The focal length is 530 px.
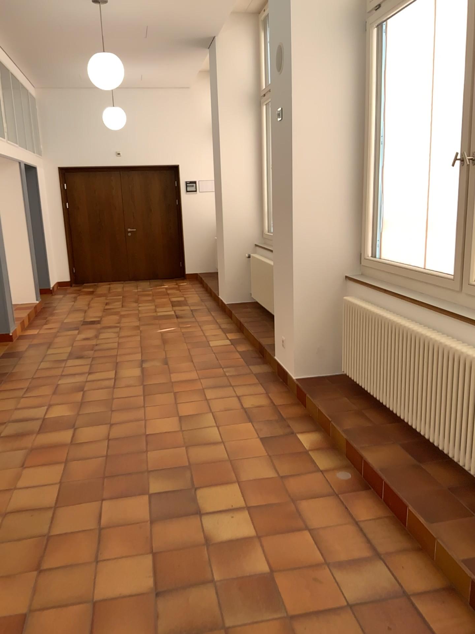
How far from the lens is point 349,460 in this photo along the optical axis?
3141 mm

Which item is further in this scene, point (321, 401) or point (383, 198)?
point (383, 198)

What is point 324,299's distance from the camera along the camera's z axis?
422 centimetres

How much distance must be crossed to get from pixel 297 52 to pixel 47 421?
10.7 ft

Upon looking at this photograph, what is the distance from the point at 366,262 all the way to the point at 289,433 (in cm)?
145

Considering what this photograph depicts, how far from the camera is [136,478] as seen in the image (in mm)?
3043

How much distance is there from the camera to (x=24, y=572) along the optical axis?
2.31m

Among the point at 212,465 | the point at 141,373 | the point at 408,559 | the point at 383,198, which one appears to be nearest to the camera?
the point at 408,559

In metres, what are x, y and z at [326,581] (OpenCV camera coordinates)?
(0.37, 1.13, 2.19)

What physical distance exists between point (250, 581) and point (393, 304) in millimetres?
1979

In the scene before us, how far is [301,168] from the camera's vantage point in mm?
4012

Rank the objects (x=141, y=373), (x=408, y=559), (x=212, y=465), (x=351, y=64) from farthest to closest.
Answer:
(x=141, y=373), (x=351, y=64), (x=212, y=465), (x=408, y=559)

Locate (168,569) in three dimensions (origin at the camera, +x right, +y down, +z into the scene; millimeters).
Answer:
(-297, 1128, 2295)

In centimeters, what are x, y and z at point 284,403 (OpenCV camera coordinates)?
(37, 73, 411)

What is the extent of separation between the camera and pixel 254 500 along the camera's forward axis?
2789 mm

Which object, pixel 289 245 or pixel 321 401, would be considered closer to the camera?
pixel 321 401

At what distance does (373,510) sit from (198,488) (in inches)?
37.1

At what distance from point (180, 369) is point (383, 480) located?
2.58m

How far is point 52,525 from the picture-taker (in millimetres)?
2631

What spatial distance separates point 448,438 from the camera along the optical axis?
2.74 meters

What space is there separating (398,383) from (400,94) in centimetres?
222

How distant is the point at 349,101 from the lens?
12.9 ft

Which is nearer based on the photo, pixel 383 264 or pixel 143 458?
pixel 143 458
